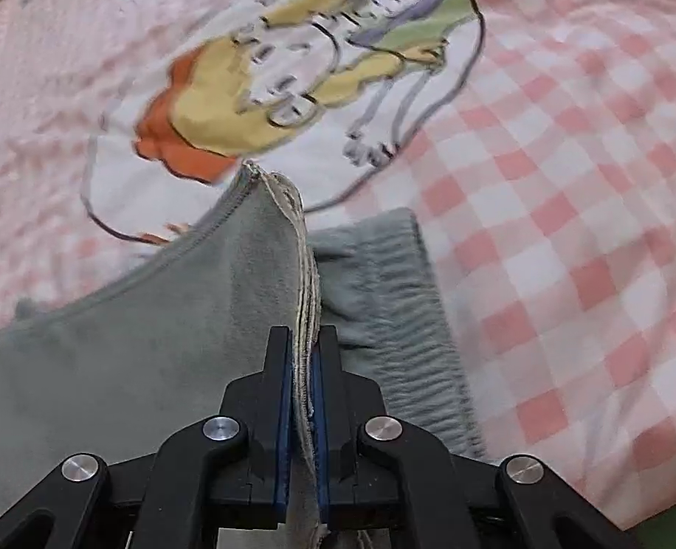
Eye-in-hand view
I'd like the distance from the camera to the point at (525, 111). 19.9 cm.
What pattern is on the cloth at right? It has a pink and white checked pattern.
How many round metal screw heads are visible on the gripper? There are four round metal screw heads.
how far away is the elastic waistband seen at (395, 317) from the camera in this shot 15.7 cm.
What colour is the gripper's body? Black
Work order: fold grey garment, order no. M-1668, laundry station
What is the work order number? M-1668
